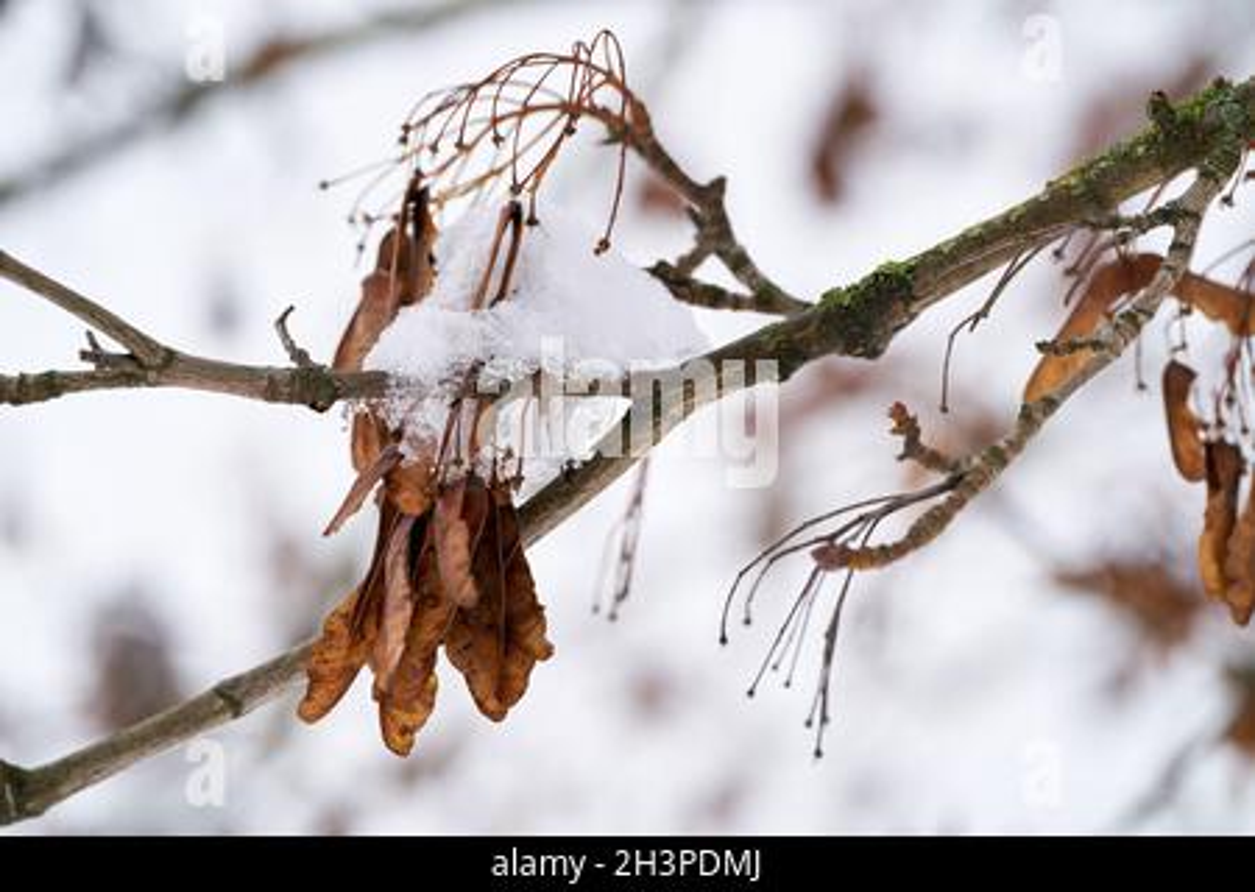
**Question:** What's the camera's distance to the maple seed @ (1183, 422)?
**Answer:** 48.0 centimetres

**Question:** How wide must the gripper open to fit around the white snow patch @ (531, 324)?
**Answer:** 6.2 centimetres

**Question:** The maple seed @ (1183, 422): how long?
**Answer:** 2.5 centimetres

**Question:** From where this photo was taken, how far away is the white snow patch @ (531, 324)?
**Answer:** 43.7 centimetres

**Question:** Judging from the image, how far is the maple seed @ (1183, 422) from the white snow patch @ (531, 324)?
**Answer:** 14.0 centimetres

